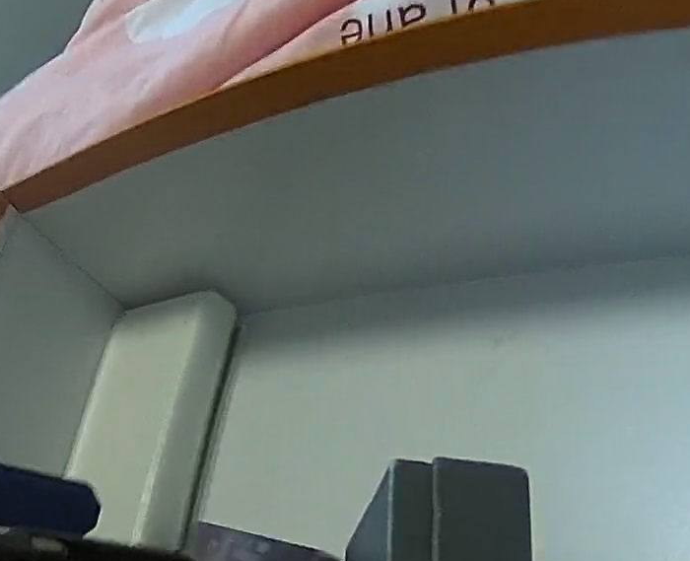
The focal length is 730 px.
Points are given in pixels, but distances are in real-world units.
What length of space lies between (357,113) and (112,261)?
0.466ft

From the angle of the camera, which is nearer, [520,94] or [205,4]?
[520,94]

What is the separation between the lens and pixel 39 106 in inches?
18.91

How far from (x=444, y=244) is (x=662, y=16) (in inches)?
4.73

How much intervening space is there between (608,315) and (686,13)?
0.11 meters

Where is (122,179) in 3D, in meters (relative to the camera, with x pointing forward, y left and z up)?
(0.267, 0.083, 0.039)

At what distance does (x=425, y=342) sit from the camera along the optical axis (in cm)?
27.5

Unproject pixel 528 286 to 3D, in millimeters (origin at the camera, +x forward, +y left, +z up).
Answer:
(266, -67, -1)

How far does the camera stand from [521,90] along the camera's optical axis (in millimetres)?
202

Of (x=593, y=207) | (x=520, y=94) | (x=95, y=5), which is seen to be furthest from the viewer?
(x=95, y=5)

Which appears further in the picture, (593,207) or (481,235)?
(481,235)

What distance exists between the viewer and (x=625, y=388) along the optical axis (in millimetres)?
224

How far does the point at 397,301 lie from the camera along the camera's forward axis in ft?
0.96

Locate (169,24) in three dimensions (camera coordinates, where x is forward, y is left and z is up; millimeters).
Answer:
(488, 125, 182)

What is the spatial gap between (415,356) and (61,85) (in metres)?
0.36

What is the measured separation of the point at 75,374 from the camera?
31.1cm

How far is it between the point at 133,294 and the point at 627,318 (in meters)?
0.21

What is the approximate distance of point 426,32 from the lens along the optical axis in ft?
0.64

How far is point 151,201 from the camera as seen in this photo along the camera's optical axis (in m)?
0.27

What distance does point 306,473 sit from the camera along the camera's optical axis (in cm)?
26.6

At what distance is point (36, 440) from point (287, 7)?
256 millimetres

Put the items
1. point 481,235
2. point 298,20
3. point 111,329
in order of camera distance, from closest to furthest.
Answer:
point 481,235, point 111,329, point 298,20
